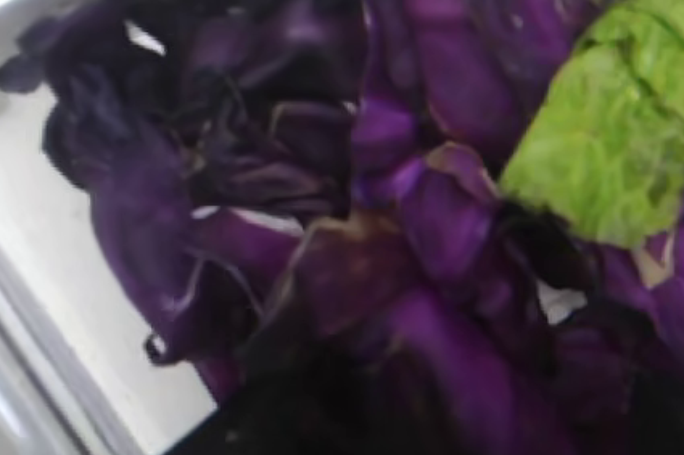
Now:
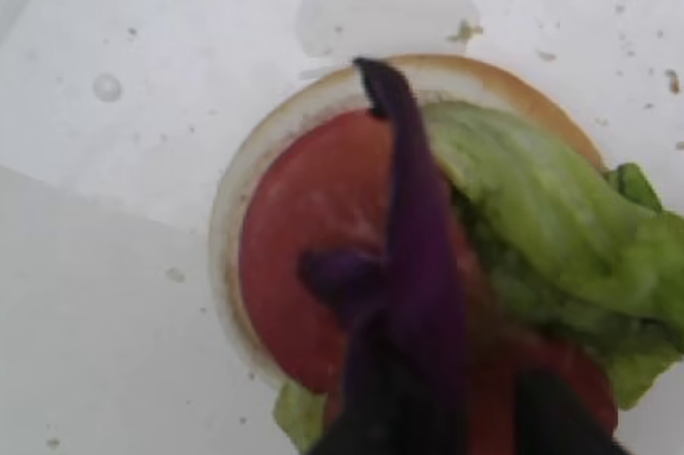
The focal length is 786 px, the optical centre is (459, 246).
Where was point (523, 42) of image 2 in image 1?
out of view
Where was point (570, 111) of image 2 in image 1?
out of view
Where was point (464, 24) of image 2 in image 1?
out of view
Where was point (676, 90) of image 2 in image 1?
out of view
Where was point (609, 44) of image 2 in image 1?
out of view
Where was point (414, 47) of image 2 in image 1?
out of view
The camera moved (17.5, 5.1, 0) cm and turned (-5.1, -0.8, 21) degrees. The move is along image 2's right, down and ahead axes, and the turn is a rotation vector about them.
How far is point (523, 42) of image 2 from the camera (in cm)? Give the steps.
Same point in image 1: out of view, so can't triangulate
Estimated depth ≈ 17.3 cm
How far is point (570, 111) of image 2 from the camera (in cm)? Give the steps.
Same point in image 1: out of view, so can't triangulate
Estimated depth ≈ 17.7 cm
